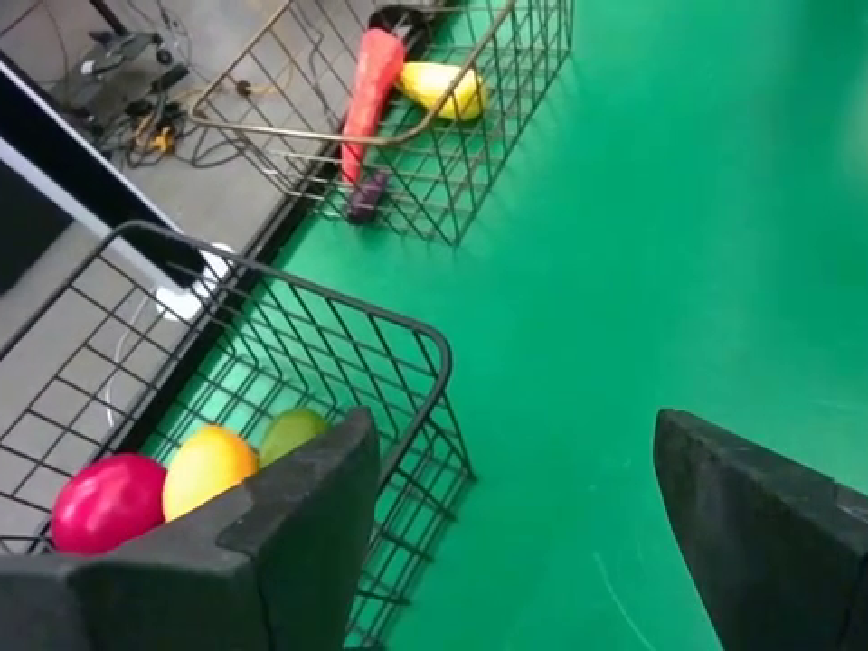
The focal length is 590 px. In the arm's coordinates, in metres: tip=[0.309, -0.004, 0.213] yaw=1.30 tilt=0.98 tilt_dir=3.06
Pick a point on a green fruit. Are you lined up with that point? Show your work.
Green fruit: at (299, 425)
Spot straight below the gripper: (611, 616)
Gap right in the image ≈ -0.168 m
Gap up in the image ≈ 0.107 m
Image right, in the arm's axes = (cos(yaw), sin(yaw)) = (cos(1.30), sin(1.30)) = (0.267, 0.964)
Image up, in the arm's axes = (-sin(yaw), cos(yaw)) = (-0.964, 0.267)
Move = gap right × image right + gap up × image up = -0.168 × (0.267, 0.964) + 0.107 × (-0.964, 0.267) = (-0.148, -0.133) m
Target = tip + move = (0.309, -0.004) + (-0.148, -0.133) = (0.161, -0.137) m
Length of the move = √((-0.148)² + (-0.133)²) = 0.199 m
Lined up (within 0.02 m)? 0.199 ≥ 0.02, so no
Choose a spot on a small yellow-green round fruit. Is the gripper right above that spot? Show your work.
Small yellow-green round fruit: at (214, 462)
Spot straight below the gripper: (611, 616)
Gap right in the image ≈ -0.213 m
Gap up in the image ≈ 0.084 m
Image right, in the arm's axes = (cos(yaw), sin(yaw)) = (cos(1.30), sin(1.30)) = (0.267, 0.964)
Image up, in the arm's axes = (-sin(yaw), cos(yaw)) = (-0.964, 0.267)
Move = gap right × image right + gap up × image up = -0.213 × (0.267, 0.964) + 0.084 × (-0.964, 0.267) = (-0.138, -0.183) m
Target = tip + move = (0.309, -0.004) + (-0.138, -0.183) = (0.171, -0.187) m
Length of the move = √((-0.138)² + (-0.183)²) = 0.229 m
Lined up (within 0.02 m)? 0.229 ≥ 0.02, so no
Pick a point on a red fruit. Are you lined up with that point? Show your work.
Red fruit: at (109, 512)
Spot straight below the gripper: (611, 616)
Gap right in the image ≈ -0.278 m
Gap up in the image ≈ 0.059 m
Image right, in the arm's axes = (cos(yaw), sin(yaw)) = (cos(1.30), sin(1.30)) = (0.267, 0.964)
Image up, in the arm's axes = (-sin(yaw), cos(yaw)) = (-0.964, 0.267)
Move = gap right × image right + gap up × image up = -0.278 × (0.267, 0.964) + 0.059 × (-0.964, 0.267) = (-0.131, -0.252) m
Target = tip + move = (0.309, -0.004) + (-0.131, -0.252) = (0.178, -0.256) m
Length of the move = √((-0.131)² + (-0.252)²) = 0.284 m
Lined up (within 0.02 m)? 0.284 ≥ 0.02, so no
